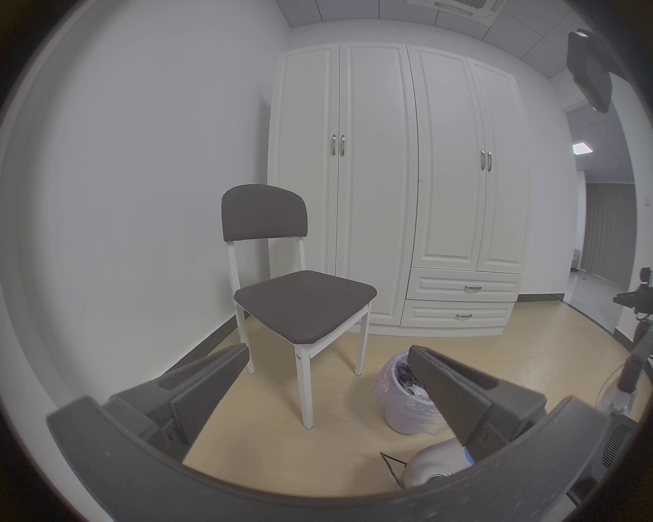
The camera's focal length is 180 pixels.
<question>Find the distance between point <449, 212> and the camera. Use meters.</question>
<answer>0.763 m</answer>
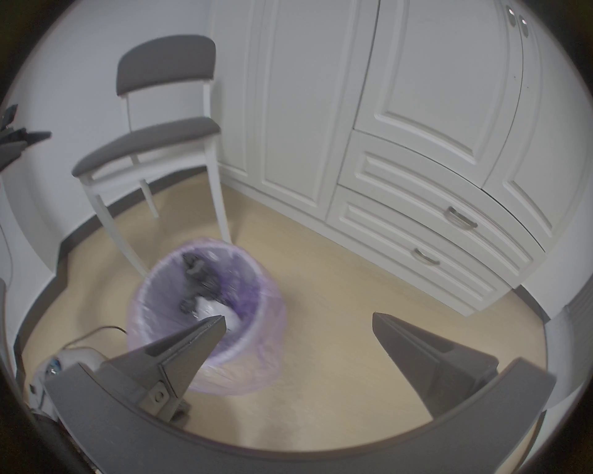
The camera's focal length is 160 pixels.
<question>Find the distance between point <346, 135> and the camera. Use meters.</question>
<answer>0.416 m</answer>
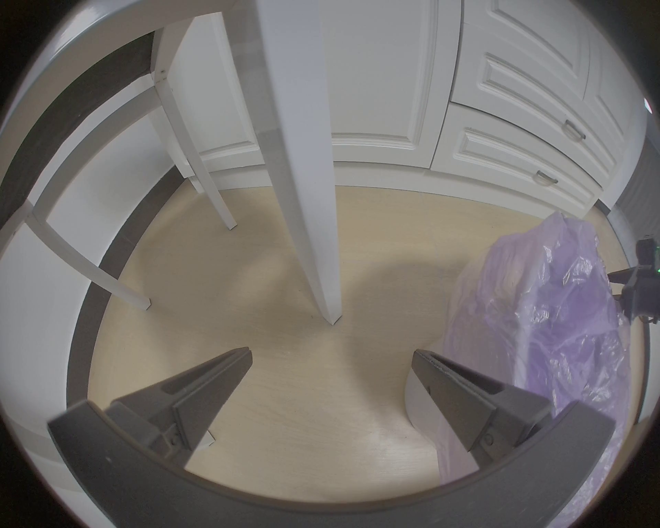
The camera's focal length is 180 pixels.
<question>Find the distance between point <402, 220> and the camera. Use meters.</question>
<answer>0.420 m</answer>
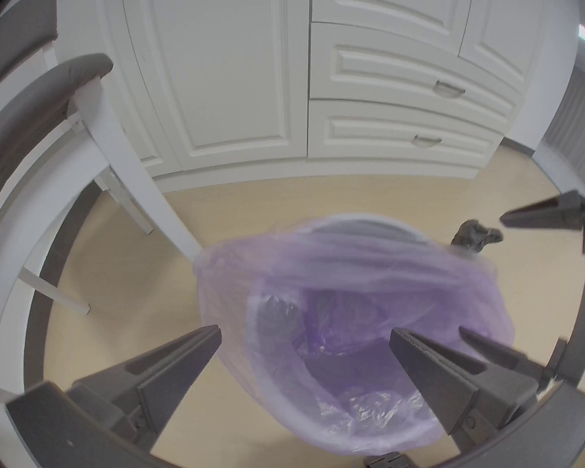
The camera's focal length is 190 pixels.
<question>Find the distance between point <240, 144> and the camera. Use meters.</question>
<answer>0.508 m</answer>
